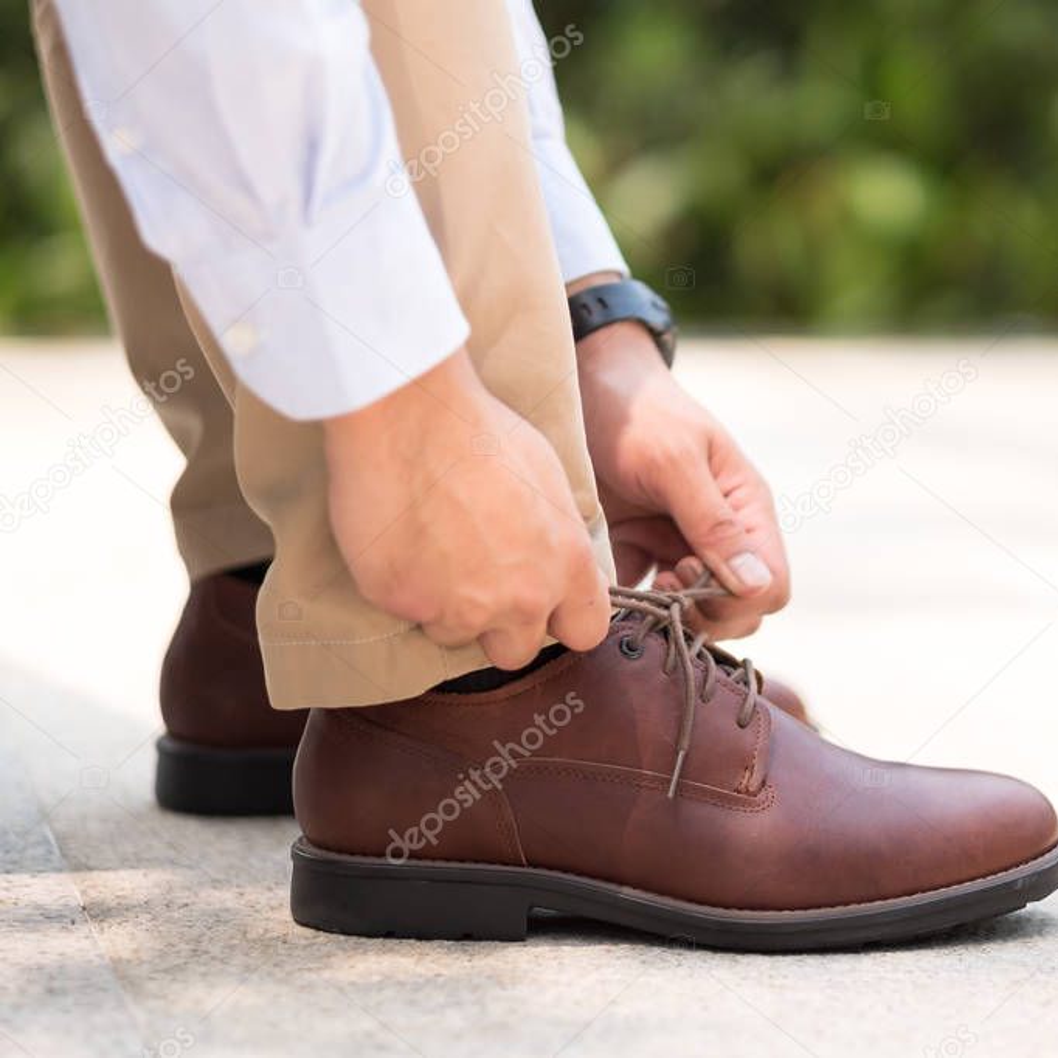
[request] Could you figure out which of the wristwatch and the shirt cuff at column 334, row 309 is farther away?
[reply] The wristwatch
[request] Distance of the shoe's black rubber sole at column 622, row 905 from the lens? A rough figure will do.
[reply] Around 1113 millimeters
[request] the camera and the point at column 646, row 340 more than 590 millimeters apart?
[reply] Yes
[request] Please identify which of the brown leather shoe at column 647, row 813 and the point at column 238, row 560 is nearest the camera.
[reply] The brown leather shoe at column 647, row 813
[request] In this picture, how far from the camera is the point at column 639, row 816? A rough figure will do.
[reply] Around 1108 millimeters
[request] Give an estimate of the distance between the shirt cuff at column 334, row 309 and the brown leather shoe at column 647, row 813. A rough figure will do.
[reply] Around 232 millimeters
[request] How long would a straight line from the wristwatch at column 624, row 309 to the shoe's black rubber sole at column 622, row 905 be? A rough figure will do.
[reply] Around 277 millimeters
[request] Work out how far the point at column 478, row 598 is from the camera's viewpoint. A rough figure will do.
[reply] Around 1053 millimeters
